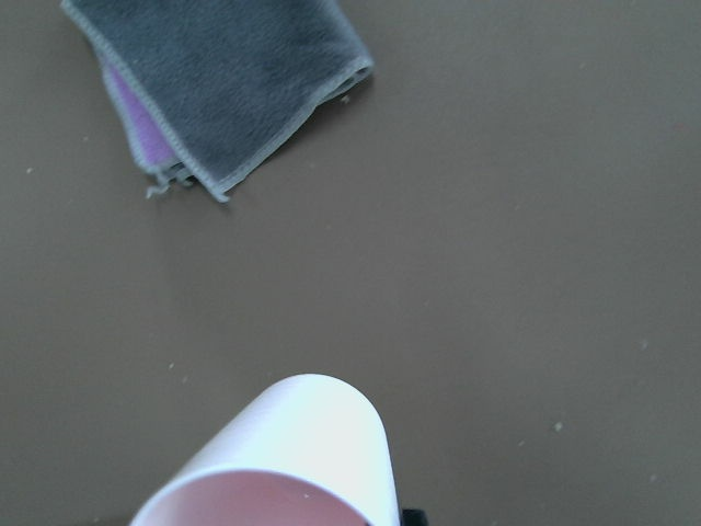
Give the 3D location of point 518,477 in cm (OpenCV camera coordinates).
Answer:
(8.0, 10.4, 24.3)

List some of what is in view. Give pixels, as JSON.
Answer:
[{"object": "pink cup", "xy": [290, 461]}]

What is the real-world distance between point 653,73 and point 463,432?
0.187 metres

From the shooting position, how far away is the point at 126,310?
0.929ft

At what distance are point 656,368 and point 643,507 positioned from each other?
0.065m

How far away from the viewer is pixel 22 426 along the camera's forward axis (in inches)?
11.79

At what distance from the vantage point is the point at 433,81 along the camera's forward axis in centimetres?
24.6

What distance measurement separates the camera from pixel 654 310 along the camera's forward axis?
9.03 inches

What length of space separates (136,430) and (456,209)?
0.698ft

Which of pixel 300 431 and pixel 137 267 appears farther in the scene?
pixel 137 267

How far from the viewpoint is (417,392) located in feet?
0.826

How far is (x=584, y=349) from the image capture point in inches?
9.28

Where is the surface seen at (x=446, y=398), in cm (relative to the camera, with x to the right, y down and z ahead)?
(4.6, 6.7, 24.9)

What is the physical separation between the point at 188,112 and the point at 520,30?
171 millimetres

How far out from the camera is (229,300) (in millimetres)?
271

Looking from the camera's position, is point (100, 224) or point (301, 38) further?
point (100, 224)

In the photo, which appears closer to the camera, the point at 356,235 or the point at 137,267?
the point at 356,235

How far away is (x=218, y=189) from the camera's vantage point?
26.9 centimetres
